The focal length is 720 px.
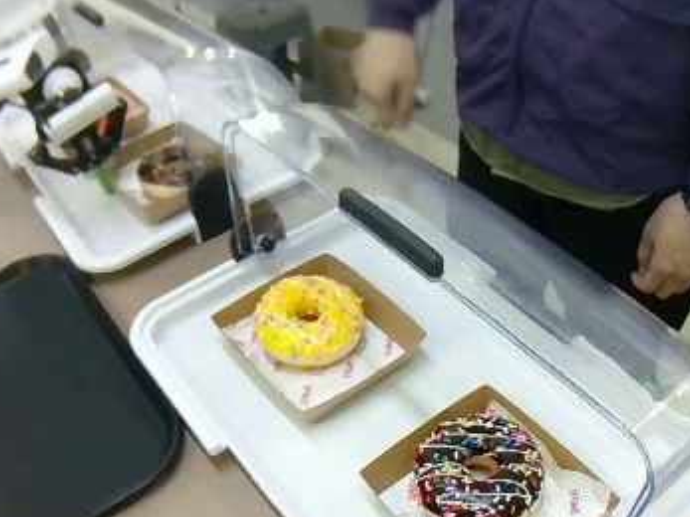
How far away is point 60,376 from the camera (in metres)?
0.620

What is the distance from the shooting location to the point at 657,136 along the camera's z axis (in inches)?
26.36

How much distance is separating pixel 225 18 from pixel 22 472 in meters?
2.384

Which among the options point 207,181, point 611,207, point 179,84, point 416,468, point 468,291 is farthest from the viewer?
point 611,207

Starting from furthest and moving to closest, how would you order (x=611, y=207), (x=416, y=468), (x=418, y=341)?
(x=611, y=207), (x=418, y=341), (x=416, y=468)

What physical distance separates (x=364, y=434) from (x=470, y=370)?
10.6 cm

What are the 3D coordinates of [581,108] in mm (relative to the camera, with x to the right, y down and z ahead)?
(233, -154, 684)

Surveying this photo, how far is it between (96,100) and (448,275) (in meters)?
0.423

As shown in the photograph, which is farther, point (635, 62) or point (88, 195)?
point (88, 195)

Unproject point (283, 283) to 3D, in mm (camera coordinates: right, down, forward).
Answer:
(-54, 21, 631)

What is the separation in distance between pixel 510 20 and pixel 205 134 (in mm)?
324

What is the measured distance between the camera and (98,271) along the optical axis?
699mm

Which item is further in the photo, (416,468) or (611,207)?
(611,207)

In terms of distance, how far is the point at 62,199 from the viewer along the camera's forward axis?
2.704 ft

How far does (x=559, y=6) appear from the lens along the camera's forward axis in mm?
642

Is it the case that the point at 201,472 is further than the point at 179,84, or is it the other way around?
the point at 179,84

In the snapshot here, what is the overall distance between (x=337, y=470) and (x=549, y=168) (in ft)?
1.371

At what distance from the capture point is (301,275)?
0.660 m

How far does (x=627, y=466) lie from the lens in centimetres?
50.6

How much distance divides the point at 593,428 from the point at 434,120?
213.7 centimetres

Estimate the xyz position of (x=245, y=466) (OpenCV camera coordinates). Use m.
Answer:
(-0.075, 0.154, 0.518)

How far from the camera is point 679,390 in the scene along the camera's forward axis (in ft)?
1.229

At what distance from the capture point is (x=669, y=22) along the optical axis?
578 mm
